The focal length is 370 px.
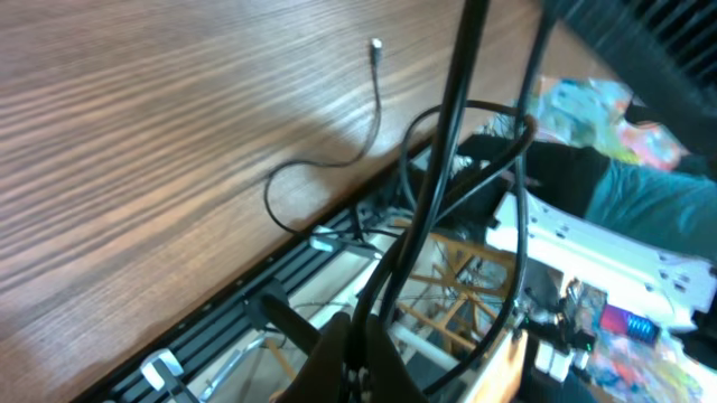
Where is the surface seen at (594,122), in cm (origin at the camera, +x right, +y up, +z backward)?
(141.4, 48.2, -216.5)

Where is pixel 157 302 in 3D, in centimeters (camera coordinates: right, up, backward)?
(-18.5, -9.2, -33.0)

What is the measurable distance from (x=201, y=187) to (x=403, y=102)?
0.293 metres

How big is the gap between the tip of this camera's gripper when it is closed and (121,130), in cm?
25.9

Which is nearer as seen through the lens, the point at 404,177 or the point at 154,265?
the point at 154,265

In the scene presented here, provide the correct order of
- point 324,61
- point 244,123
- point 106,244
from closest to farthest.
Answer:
point 106,244
point 244,123
point 324,61

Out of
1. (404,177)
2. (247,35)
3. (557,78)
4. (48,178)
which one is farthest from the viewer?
(557,78)

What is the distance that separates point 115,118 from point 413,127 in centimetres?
36.8

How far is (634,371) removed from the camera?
7.508ft

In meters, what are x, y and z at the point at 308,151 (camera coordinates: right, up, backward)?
(-0.056, 0.056, -0.402)

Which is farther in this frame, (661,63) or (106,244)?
(106,244)

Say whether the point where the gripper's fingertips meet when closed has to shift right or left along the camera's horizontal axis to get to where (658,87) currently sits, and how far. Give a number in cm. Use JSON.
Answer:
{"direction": "right", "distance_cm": 7.5}

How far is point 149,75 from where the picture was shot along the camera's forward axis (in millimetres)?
268

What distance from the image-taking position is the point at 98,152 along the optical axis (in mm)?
260

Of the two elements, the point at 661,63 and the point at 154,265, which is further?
the point at 154,265

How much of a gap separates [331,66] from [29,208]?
0.284m

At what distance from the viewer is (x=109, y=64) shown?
0.815ft

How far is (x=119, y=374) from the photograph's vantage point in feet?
1.030

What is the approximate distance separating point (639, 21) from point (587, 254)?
342 millimetres

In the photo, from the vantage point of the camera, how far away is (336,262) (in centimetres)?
46.5

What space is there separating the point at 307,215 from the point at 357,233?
7.4cm

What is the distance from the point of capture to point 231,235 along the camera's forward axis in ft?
1.197

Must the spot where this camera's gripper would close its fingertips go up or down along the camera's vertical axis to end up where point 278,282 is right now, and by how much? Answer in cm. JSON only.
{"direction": "down", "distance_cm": 5.4}

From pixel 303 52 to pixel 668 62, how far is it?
32.4cm

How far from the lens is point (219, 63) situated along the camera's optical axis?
302 mm

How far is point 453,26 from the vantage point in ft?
1.709

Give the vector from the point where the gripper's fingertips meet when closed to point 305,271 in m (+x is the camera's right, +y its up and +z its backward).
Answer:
(-0.063, -0.048, -0.335)
